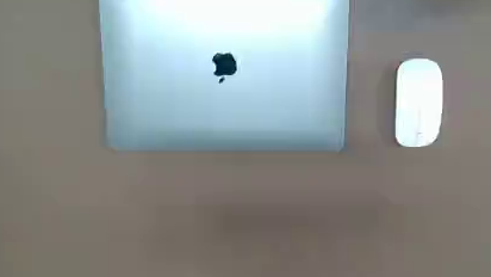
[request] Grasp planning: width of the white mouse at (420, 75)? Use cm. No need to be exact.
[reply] ~6 cm
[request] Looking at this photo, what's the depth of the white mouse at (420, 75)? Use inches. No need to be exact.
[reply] ~23 in
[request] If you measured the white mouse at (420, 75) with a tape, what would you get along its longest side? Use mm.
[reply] ~110 mm
